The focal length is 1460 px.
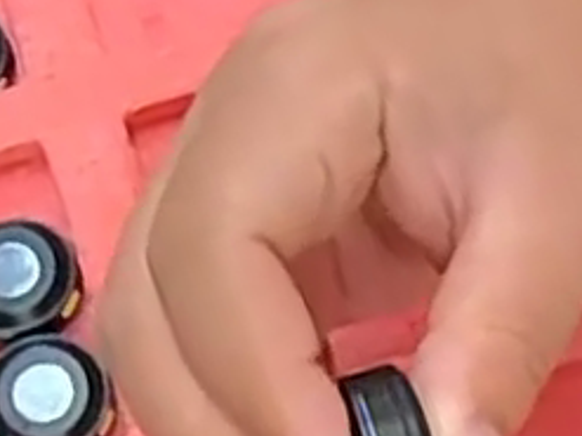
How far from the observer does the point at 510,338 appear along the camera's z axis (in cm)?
21.3

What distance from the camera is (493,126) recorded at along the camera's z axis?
0.230 m

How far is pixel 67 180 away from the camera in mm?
351

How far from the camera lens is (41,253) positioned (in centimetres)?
34.0

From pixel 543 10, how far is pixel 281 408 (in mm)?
83

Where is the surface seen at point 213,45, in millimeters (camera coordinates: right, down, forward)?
(-20, -44, 374)

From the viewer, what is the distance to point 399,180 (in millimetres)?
229

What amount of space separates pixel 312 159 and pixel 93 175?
147 mm

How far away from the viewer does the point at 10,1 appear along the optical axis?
375 mm

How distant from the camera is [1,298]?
0.337 meters

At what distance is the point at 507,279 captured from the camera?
0.710 feet

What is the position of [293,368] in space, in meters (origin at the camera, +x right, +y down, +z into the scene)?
(0.000, 0.021, 0.205)

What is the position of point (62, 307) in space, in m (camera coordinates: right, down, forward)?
(-0.054, 0.021, 0.341)

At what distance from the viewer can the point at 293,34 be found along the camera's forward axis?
22.9 cm
